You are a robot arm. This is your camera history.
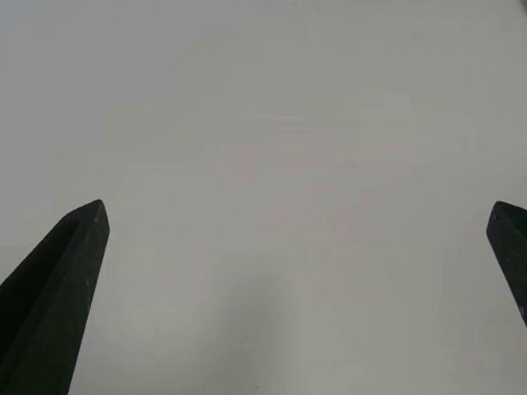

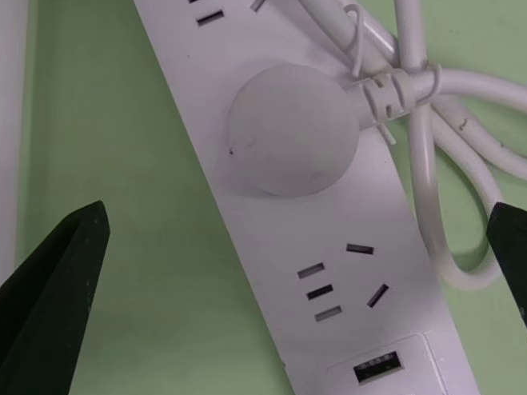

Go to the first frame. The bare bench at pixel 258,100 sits 12.2 inches from the camera.
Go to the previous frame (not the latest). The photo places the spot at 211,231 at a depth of 10.7 inches.
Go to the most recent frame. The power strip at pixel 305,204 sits 5.5 inches from the camera.
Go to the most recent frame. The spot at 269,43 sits 5.5 inches from the camera.
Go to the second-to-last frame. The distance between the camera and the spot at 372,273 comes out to 10.0 inches.
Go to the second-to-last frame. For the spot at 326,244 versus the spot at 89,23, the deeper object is the spot at 89,23.
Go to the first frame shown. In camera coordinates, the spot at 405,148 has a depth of 11.2 inches.
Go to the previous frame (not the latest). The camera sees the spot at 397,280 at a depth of 9.9 inches.
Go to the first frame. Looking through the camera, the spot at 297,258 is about 10.3 inches away.
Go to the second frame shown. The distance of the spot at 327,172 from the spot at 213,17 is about 2.1 inches.
